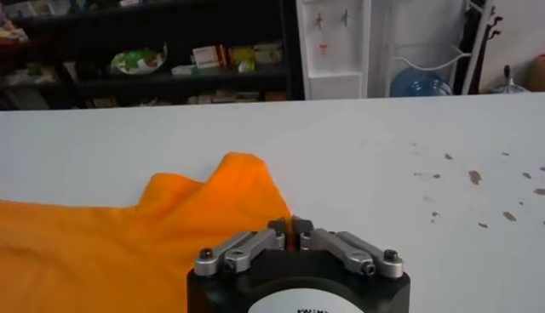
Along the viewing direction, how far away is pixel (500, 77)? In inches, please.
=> ~59.9 inches
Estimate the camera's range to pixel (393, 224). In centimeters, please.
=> ~21.3 centimeters
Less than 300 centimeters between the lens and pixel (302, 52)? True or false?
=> true
